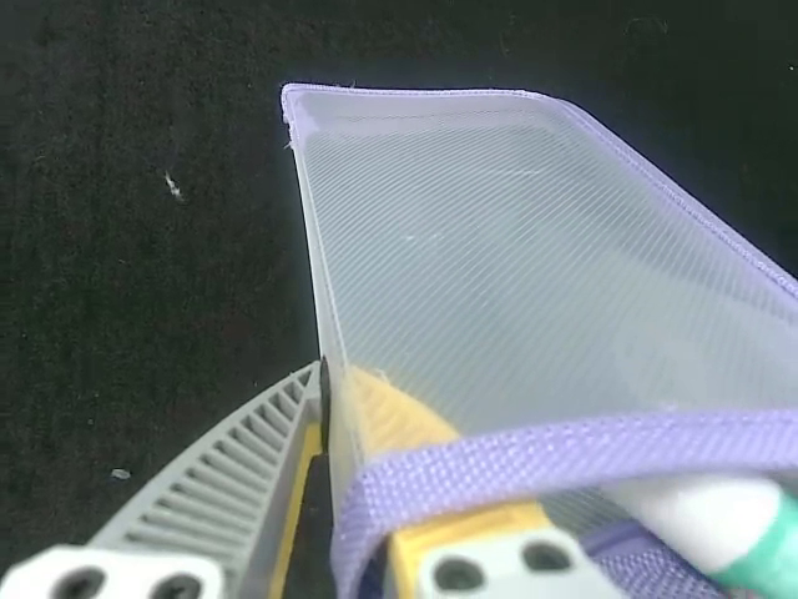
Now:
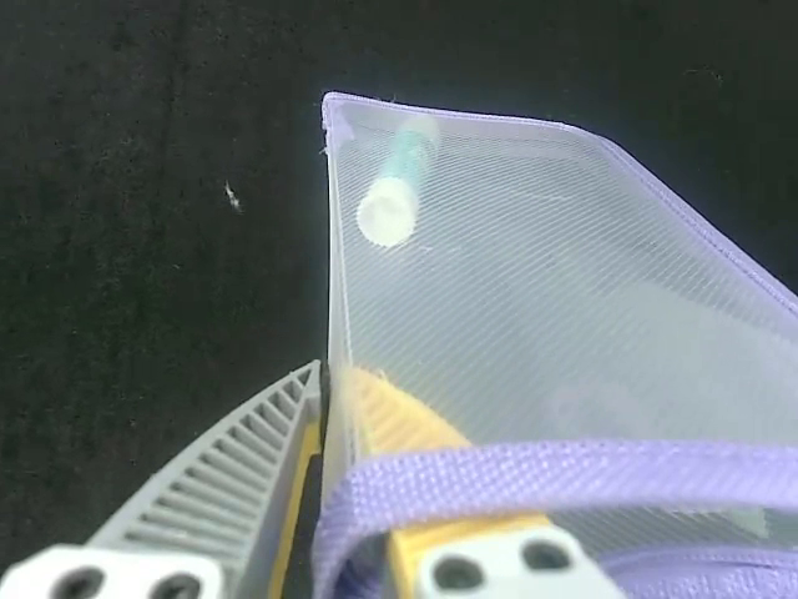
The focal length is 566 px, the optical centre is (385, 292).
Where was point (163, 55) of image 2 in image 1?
[92, 47]
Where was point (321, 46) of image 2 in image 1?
[251, 25]
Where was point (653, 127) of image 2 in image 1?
[598, 82]
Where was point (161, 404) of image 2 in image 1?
[118, 401]
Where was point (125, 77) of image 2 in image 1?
[54, 73]
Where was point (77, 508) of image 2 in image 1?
[44, 510]
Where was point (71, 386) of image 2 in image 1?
[26, 389]
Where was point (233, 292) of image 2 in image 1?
[182, 283]
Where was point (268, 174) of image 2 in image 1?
[208, 159]
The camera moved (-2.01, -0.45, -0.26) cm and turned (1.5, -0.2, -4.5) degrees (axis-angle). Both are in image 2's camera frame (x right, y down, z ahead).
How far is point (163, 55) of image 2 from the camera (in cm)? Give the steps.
Same point in image 1: (92, 47)
Lens distortion: small
With the camera's turn undone = (92, 47) rotated by (-1.5, 0.2, 4.5) degrees = (117, 43)
Disparity in x = 117 - 163 = -46 px
Pixels from centre = 117 - 385 = -268 px
Depth = (focal length * move right - pixels from centre * move ahead) / disparity = (566 * (-2.01) - (-268) * (-0.26)) / (-46) = (-1137.66 - 69.68) / (-46) = -1207.34 / (-46) = 26.2 cm
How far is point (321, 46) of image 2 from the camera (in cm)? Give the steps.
Same point in image 1: (251, 25)
Lens distortion: small
With the camera's turn undone = (251, 25) rotated by (-1.5, 0.2, 4.5) degrees = (275, 34)
Disparity in x = 275 - 321 = -46 px
Pixels from centre = 275 - 385 = -110 px
Depth = (focal length * move right - pixels from centre * move ahead) / disparity = (566 * (-2.01) - (-110) * (-0.26)) / (-46) = (-1137.66 - 28.6) / (-46) = -1166.26 / (-46) = 25.4 cm
